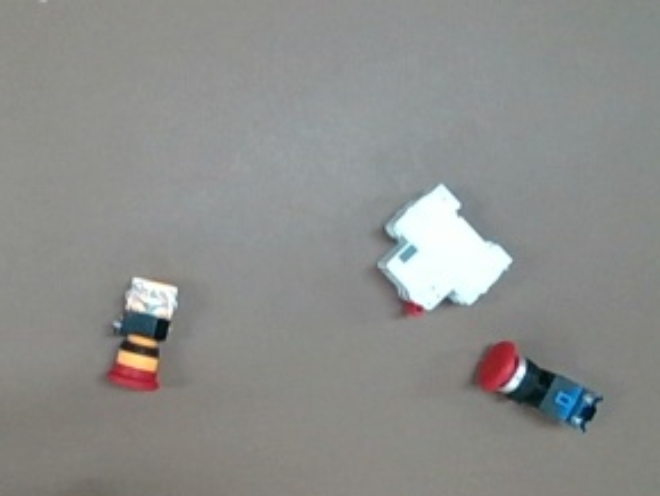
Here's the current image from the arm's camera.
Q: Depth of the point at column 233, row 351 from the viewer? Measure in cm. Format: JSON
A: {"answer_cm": 63.8}
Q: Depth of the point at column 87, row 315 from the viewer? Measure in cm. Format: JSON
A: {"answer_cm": 62.2}
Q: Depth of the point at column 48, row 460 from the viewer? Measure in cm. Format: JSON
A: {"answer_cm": 61.8}
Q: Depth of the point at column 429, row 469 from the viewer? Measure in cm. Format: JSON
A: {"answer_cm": 66.0}
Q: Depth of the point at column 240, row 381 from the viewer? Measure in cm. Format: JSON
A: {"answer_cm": 63.9}
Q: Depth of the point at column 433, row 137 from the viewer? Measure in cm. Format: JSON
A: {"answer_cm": 66.0}
